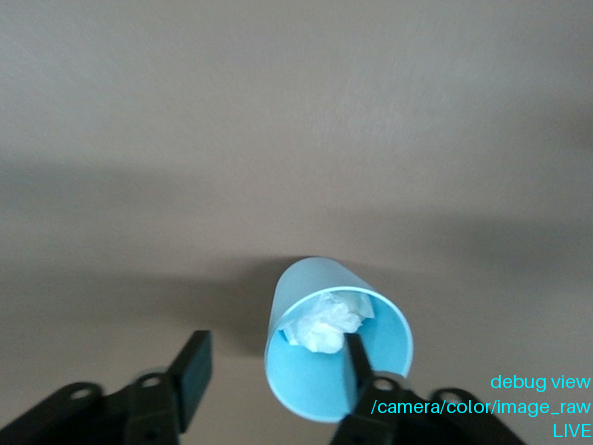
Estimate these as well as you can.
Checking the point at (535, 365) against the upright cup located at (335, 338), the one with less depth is the upright cup located at (335, 338).
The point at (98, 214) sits 22.7 centimetres from the camera.
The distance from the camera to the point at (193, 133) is 22.3 centimetres.
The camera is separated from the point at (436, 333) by 27.2 centimetres.
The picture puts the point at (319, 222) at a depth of 24.4 centimetres.
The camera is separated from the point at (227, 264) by 24.4 centimetres.
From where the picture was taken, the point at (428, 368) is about 27.8 centimetres away.
